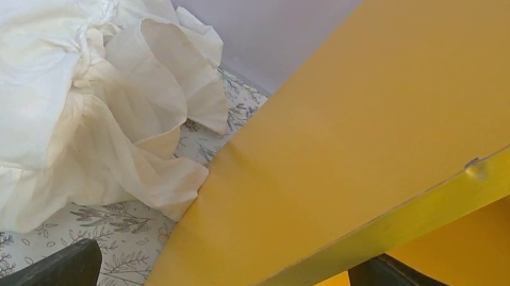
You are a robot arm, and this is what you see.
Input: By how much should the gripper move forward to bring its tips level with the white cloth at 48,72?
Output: Roughly 158 millimeters ahead of the tips.
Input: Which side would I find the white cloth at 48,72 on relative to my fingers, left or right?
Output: It's left for the white cloth at 48,72.
